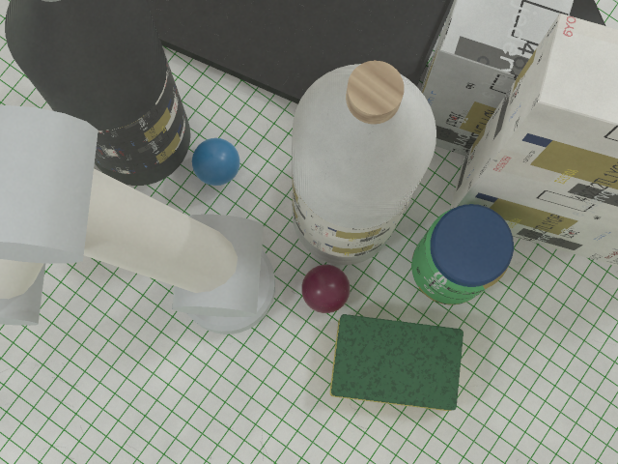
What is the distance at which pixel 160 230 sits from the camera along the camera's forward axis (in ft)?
1.794

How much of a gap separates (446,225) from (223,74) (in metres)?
0.257

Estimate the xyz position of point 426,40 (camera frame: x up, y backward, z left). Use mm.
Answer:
(170, -823, -104)

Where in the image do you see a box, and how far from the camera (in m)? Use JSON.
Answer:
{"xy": [482, 62], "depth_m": 0.618}

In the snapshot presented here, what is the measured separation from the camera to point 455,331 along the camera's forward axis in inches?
29.18

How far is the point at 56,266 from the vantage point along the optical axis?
0.781 meters

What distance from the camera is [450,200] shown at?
0.798 m

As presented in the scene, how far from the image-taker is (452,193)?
79.9 centimetres

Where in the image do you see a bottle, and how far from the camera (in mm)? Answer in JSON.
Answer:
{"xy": [357, 159], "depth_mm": 530}

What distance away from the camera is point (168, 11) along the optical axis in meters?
0.824

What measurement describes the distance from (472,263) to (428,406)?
128mm

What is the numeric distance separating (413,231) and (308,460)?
0.209 metres

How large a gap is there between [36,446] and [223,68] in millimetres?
348

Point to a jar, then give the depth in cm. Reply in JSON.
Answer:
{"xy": [463, 254], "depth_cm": 67.9}

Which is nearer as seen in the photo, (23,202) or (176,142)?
(23,202)

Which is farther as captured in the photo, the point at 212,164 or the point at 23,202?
the point at 212,164

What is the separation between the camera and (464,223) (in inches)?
26.90

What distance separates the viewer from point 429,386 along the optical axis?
0.732 metres

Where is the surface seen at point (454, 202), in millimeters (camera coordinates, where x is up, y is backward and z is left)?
(25, -777, -122)
